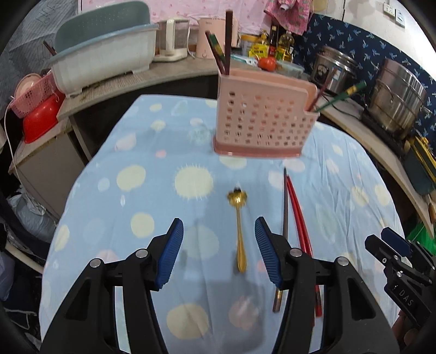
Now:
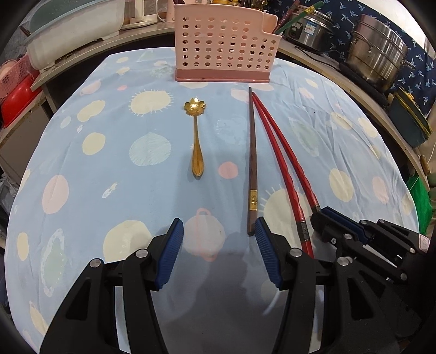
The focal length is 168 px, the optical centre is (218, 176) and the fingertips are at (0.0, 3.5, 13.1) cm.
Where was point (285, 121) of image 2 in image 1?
[312, 209]
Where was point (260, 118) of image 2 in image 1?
[292, 210]
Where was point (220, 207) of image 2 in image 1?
[256, 294]
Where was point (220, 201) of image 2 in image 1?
[256, 290]
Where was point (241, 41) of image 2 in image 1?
[283, 121]
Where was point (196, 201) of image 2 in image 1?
[239, 290]
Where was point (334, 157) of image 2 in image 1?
[346, 241]
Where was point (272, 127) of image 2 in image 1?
[301, 219]
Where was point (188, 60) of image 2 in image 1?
[230, 135]
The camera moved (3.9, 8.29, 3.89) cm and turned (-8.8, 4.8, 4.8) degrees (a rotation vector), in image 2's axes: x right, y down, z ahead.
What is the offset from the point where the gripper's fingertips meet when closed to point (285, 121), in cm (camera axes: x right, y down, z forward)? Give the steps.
Same point in image 1: (312, 209)
Lens distortion: too large to triangulate
Depth by eye ≈ 21.9 cm
Right of the camera ≈ 9.6 cm
Down from the camera ≈ -8.0 cm
Offset = (right, down, depth) - fingertips = (9.6, -8.0, 21.9) - (0.0, 3.5, 13.1) = (9.6, -11.5, 8.8) cm
Would the fingertips close on that exact spot? no
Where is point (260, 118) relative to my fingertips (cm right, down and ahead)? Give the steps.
Same point in image 1: (292, 210)
Lens distortion: too large to triangulate
Depth by eye ≈ 21.4 cm
Right of the camera ≈ 5.7 cm
Down from the camera ≈ -8.0 cm
Offset = (right, down, depth) - fingertips = (5.7, -8.0, 21.4) - (0.0, 3.5, 13.1) = (5.7, -11.5, 8.3) cm
Would the fingertips close on that exact spot? no
